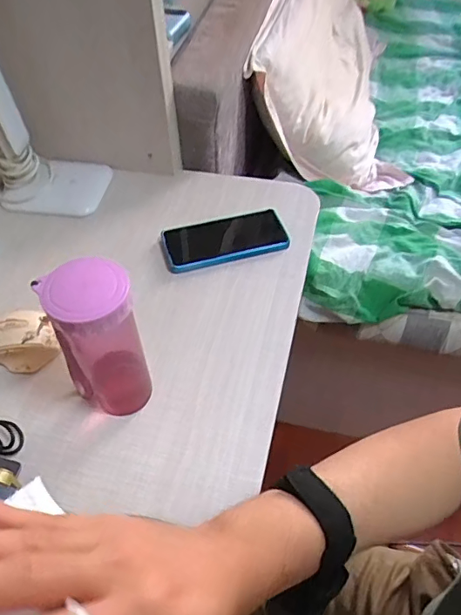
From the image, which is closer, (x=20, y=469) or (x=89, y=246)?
(x=20, y=469)

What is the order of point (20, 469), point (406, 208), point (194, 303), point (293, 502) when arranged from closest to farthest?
point (293, 502) → point (20, 469) → point (194, 303) → point (406, 208)

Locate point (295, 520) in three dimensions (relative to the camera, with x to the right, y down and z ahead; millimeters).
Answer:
(39, 129, 280)

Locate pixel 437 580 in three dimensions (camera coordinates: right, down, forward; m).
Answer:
(0.229, 0.302, 0.510)

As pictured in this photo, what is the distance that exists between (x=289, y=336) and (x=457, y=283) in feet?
1.516

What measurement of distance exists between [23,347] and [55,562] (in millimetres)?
387

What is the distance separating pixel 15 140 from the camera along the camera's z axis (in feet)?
2.304

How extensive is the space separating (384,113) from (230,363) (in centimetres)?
106.0

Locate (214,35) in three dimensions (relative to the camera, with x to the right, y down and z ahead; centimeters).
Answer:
(-2.5, -42.1, 80.8)

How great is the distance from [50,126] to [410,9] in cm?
136.6

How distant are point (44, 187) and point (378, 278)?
57.9 centimetres

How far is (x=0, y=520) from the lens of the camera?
0.672ft

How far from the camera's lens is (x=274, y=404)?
1.653ft

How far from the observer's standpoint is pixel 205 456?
46.7 cm

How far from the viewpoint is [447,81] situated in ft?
4.774

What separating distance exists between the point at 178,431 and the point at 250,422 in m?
0.075

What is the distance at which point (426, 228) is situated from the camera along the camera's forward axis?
100.1cm

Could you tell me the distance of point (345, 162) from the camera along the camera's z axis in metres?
1.105

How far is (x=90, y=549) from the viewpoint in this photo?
7.91 inches

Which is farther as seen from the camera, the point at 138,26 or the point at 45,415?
the point at 138,26

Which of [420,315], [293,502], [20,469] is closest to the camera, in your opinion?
[293,502]

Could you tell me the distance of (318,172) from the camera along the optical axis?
1.080m
